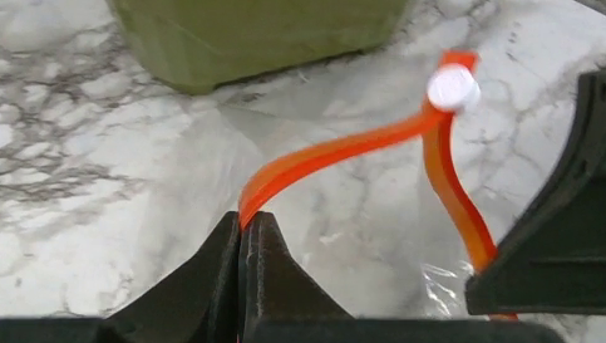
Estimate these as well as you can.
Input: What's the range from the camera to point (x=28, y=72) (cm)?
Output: Estimated at 42.8 centimetres.
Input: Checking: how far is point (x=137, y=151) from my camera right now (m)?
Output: About 0.410 metres from the camera.
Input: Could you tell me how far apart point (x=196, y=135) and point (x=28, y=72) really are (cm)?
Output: roughly 15.1 centimetres
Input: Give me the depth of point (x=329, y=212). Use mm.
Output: 406 millimetres from the camera.
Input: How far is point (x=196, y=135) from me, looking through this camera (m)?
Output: Point (x=196, y=135) sits about 0.421 metres away.
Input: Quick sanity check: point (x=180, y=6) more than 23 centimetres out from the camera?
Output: Yep.
